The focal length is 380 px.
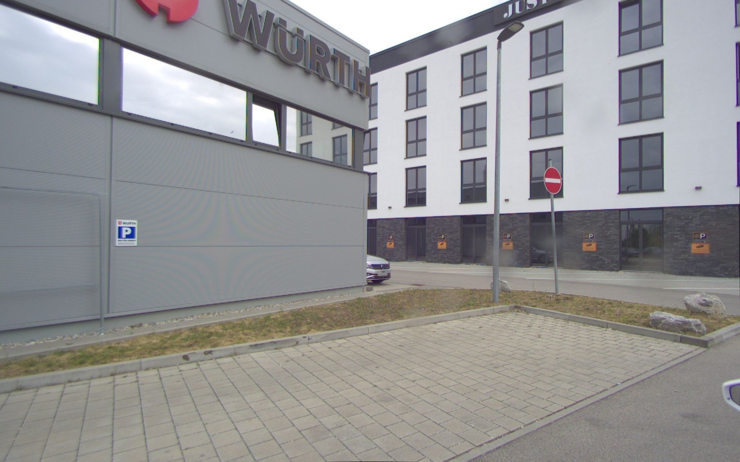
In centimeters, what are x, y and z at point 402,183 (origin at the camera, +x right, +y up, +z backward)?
(201, 331, -2591)

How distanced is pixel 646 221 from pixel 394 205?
14.2 metres

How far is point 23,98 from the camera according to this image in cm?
515

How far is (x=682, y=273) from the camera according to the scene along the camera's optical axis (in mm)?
15490

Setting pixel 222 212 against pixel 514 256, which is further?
pixel 514 256

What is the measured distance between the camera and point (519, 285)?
37.9 ft

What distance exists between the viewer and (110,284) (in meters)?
5.93

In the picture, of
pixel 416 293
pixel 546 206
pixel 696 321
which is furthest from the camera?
pixel 546 206

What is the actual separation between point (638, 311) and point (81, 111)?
9.65 meters

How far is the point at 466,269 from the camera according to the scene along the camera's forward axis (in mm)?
17306

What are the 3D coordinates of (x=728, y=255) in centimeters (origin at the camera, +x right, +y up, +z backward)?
(1464, -88, -1562)

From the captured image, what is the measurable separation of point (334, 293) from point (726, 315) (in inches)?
312

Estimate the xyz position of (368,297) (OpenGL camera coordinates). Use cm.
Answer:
(-9, -140, -863)

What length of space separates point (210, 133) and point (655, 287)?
12.7 m

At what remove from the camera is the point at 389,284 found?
39.9ft

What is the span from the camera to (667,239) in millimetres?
16861

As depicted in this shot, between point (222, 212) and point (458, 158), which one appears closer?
point (222, 212)

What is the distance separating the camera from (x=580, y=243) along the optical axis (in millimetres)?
19028

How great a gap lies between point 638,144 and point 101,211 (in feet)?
68.4

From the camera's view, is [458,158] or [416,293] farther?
[458,158]

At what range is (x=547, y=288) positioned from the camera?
11.0 m

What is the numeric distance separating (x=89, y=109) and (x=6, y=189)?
1523 mm

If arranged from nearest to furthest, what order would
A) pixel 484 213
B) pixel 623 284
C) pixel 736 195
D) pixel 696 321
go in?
pixel 696 321, pixel 623 284, pixel 736 195, pixel 484 213
